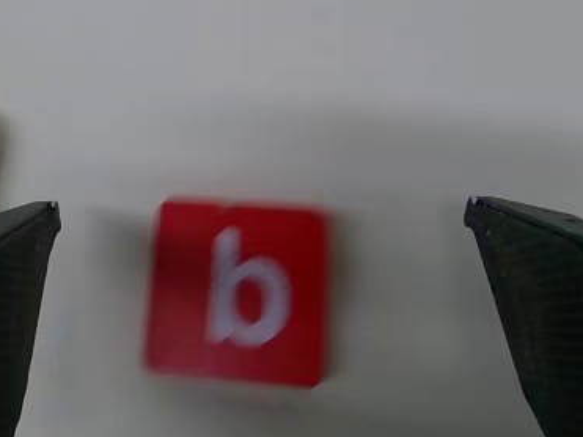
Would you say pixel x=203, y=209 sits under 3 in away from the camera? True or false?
false
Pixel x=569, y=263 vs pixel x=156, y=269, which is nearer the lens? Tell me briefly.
Checking pixel x=569, y=263 against pixel x=156, y=269, the one with less depth is pixel x=569, y=263.
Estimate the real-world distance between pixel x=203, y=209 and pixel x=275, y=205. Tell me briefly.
The estimated distance from pixel x=275, y=205 to pixel x=203, y=209 is 0.7 in.
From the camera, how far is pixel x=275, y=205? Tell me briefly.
From where the picture was taken, pixel x=275, y=205 is about 5.1 in away.
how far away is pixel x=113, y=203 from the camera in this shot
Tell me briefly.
Measured from the camera, pixel x=113, y=203 is 5.0 in away.
